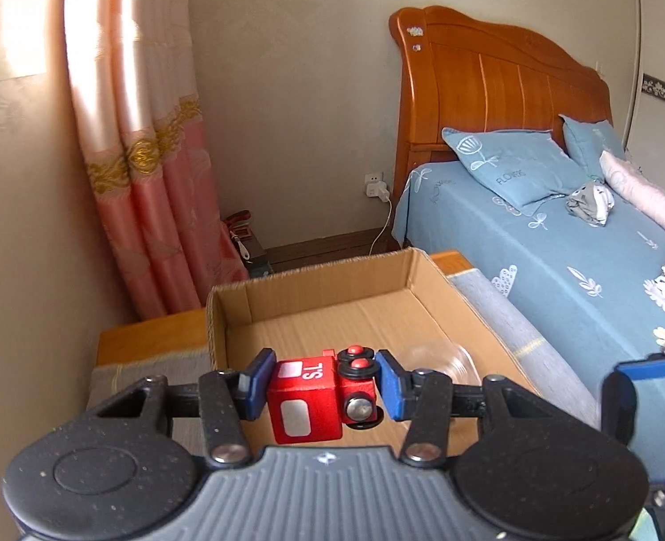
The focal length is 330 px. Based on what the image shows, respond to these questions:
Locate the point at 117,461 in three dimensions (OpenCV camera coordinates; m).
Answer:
(-0.043, 0.038, 0.047)

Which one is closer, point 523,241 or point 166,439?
point 166,439

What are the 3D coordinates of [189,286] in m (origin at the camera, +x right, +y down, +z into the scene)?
(-0.254, 0.028, 0.551)

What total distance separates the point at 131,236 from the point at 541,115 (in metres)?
1.669

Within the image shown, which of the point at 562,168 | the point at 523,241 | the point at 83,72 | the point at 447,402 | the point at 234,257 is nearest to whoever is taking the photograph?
the point at 447,402

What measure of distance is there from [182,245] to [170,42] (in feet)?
1.355

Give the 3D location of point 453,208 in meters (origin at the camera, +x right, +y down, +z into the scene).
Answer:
(0.374, -0.192, 0.958)

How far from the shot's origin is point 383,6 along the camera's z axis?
0.908 meters

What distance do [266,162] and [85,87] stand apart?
2.848 ft

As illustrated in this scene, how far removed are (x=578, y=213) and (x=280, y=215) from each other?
1113 millimetres

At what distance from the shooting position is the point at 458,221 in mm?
951

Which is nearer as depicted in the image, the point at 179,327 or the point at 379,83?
the point at 179,327

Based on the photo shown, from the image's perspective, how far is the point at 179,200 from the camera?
0.530 meters

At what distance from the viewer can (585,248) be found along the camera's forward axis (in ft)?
2.410

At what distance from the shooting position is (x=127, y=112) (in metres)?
0.341

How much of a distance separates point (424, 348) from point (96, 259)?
487mm

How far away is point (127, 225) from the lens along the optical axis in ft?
1.377

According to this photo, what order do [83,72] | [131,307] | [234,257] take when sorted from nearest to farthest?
[83,72] → [131,307] → [234,257]

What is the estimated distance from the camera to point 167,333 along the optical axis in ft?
1.215

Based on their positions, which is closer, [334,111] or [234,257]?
[234,257]

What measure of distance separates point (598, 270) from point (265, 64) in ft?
3.858

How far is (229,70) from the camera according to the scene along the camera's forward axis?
0.899m

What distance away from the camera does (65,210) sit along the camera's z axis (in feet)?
1.108
